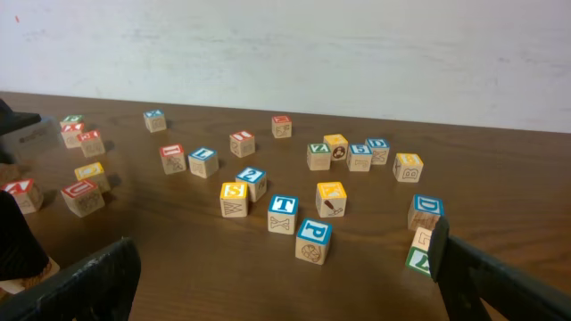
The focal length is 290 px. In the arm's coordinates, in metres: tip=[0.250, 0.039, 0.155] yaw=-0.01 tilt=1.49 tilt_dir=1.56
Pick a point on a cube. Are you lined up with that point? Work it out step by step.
Cube: pixel (314, 233)
Where the gripper would land if lowered vertically: below the image
Error right in the image ≈ 0.030 m
Error up in the image ≈ 0.147 m
Image right, in the arm's axes = (cos(yaw), sin(yaw)) = (cos(-0.01), sin(-0.01)) = (1.000, -0.010)
Image up, in the arm's axes = (-sin(yaw), cos(yaw)) = (0.010, 1.000)
Move = error right × image right + error up × image up = 0.030 × (1.000, -0.010) + 0.147 × (0.010, 1.000) = (0.031, 0.147) m
Goal = tip + move = (0.250, 0.039) + (0.031, 0.147) = (0.281, 0.186) m
Distance to move = √(0.031² + 0.147²) = 0.150 m
Lined up (within 0.02 m)? 0.150 ≥ 0.02, so no
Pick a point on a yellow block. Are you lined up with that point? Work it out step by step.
Yellow block: pixel (235, 190)
Where the gripper would land if lowered vertically: below the image
Error right in the image ≈ -0.059 m
Error up in the image ≈ 0.216 m
Image right, in the arm's axes = (cos(yaw), sin(yaw)) = (cos(-0.01), sin(-0.01)) = (1.000, -0.010)
Image up, in the arm's axes = (-sin(yaw), cos(yaw)) = (0.010, 1.000)
Move = error right × image right + error up × image up = -0.059 × (1.000, -0.010) + 0.216 × (0.010, 1.000) = (-0.057, 0.217) m
Goal = tip + move = (0.250, 0.039) + (-0.057, 0.217) = (0.193, 0.256) m
Distance to move = √((-0.057)² + 0.217²) = 0.224 m
Lined up (within 0.02 m)? 0.224 ≥ 0.02, so no
